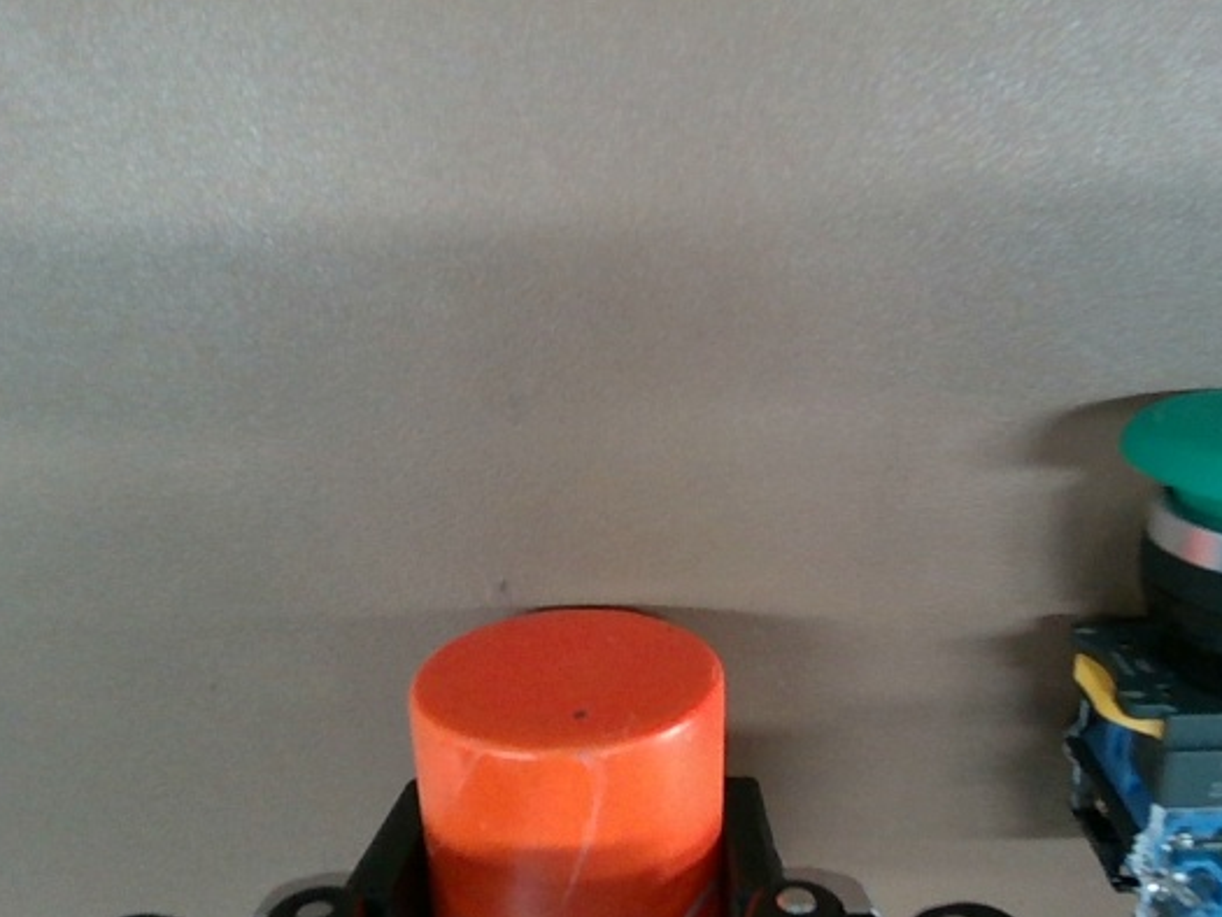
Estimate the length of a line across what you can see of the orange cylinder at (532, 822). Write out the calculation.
True size ≈ 4.0 cm
Edge pixels: (424, 822), (720, 822)
Apparent size = 720 - 424 = 296 px
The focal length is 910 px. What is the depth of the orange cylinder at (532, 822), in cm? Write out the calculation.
Distance from the camera = focal length · true size / apparent size = 910 · 4.0 / 296 = 12.3 cm
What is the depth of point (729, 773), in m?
0.162
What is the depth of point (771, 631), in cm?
15.3
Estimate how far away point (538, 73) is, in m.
0.130
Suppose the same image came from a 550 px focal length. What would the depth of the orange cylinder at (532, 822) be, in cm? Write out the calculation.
Distance from the camera = focal length · true size / apparent size = 550 · 4.0 / 296 = 7.4 cm
